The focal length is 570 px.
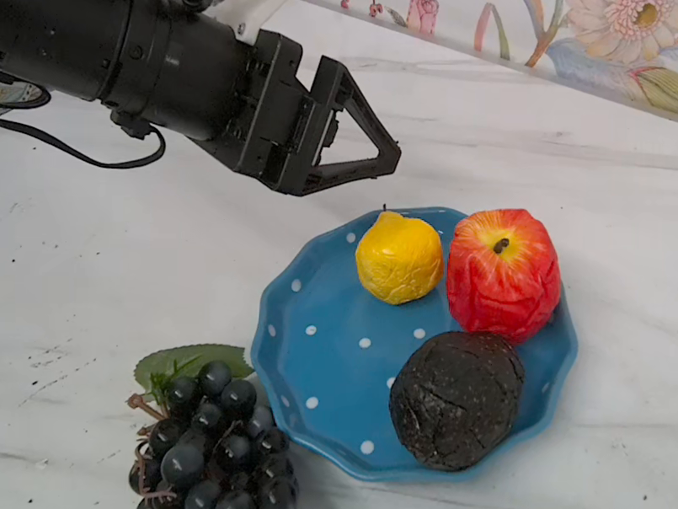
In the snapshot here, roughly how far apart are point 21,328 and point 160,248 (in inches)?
4.20

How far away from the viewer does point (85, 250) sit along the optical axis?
1.580ft

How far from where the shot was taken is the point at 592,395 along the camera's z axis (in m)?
0.319

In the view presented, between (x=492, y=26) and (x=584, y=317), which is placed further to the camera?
(x=492, y=26)

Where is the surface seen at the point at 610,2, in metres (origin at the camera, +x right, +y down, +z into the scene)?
(0.264, -0.228, 0.519)

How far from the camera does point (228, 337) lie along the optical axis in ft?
1.292

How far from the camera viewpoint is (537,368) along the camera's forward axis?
0.322 metres

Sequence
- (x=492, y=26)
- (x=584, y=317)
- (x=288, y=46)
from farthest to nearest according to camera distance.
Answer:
(x=492, y=26) → (x=584, y=317) → (x=288, y=46)

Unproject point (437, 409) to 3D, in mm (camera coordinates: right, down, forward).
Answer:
(47, 68, 262)

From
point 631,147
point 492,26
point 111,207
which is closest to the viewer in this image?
point 631,147

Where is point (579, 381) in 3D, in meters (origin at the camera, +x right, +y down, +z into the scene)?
(0.145, 0.071, 0.326)

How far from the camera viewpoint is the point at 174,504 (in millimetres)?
274

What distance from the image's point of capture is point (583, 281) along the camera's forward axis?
0.379 m

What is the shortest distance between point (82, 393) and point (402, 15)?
0.565 m

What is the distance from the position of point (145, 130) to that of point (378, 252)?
15.0 cm

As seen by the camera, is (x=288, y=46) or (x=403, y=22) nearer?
(x=288, y=46)

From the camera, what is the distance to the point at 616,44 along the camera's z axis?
53.6cm

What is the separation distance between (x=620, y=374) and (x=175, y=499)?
253mm

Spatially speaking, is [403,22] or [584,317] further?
[403,22]

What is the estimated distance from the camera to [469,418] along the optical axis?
25.9cm

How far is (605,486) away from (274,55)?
262mm

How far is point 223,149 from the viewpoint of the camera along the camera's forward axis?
0.946 ft

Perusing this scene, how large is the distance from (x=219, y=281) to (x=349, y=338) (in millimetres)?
121
